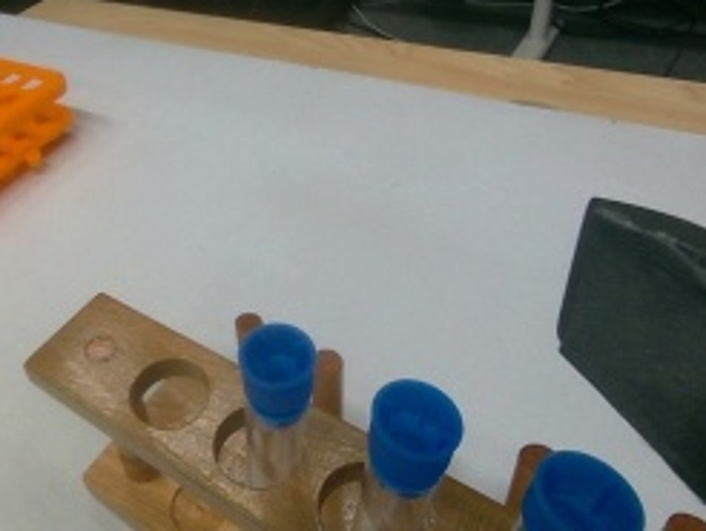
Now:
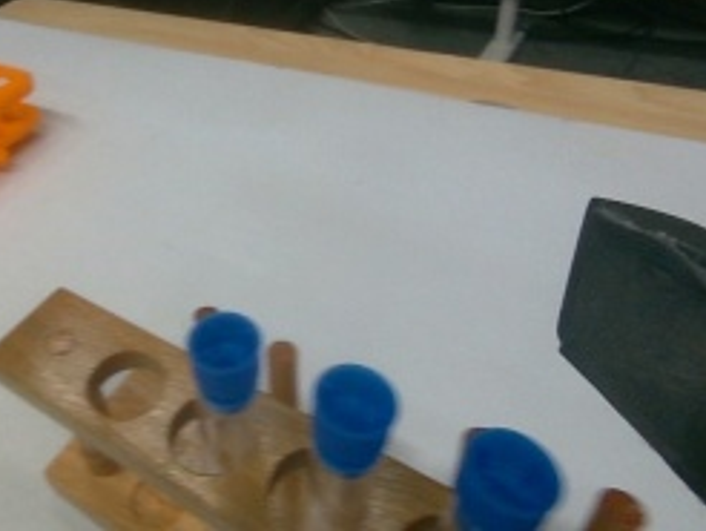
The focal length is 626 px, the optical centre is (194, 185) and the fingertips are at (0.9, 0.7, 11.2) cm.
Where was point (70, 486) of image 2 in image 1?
[108, 491]
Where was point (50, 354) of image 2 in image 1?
[91, 360]
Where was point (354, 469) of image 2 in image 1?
[414, 489]
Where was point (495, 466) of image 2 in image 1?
[565, 490]
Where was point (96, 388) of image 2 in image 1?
[138, 396]
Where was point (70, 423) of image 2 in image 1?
[111, 430]
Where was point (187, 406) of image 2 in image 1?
[233, 416]
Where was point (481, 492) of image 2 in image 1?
[549, 516]
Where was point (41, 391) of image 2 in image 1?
[83, 398]
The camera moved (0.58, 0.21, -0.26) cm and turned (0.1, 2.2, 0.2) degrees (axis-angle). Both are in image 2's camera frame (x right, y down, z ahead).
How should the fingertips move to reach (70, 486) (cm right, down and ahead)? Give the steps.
In image 1: (108, 491)
Lens distortion: small
With the camera's turn undone = (108, 491) rotated by (-0.1, -2.2, -0.2) degrees = (84, 495)
Shift in x = 84 - 70 = 14 px
Pixels from centre = 84 - 194 = -110 px
Depth = (focal length * move right - pixels from centre * move ahead) / shift = (626 * 0.58 - (-110) * (-0.26)) / 14 = (363.08 - 28.6) / 14 = 334.48 / 14 = 23.9 cm
Right of the camera = (x - centre x) * depth / focal length = (70 - 194) * 23.9 / 626 = -4.7 cm
Down from the camera = (y - centre y) * depth / focal length = (486 - 185) * 23.9 / 626 = 11.5 cm
Offset = (right, down, depth) - fingertips = (-4.7, 11.5, 23.9) - (0.9, 0.7, 11.2) = (-5.6, 10.8, 12.7) cm
Would closing now pinch that exact spot? no
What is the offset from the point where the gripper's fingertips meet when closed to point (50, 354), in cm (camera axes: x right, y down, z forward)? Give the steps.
In image 1: (91, 360)
Lens distortion: small
With the camera's turn undone = (91, 360) rotated by (-0.1, -2.2, -0.2) degrees = (67, 363)
Shift in x = 67 - 50 = 17 px
Pixels from centre = 67 - 194 = -127 px
Depth = (focal length * move right - pixels from centre * move ahead) / shift = (626 * 0.58 - (-127) * (-0.26)) / 17 = (363.08 - 33.02) / 17 = 330.06 / 17 = 19.4 cm
Right of the camera = (x - centre x) * depth / focal length = (50 - 194) * 19.4 / 626 = -4.5 cm
Down from the camera = (y - centre y) * depth / focal length = (354 - 185) * 19.4 / 626 = 5.2 cm
Offset = (right, down, depth) - fingertips = (-4.5, 5.2, 19.4) - (0.9, 0.7, 11.2) = (-5.4, 4.5, 8.2) cm
Would closing now pinch that exact spot? no
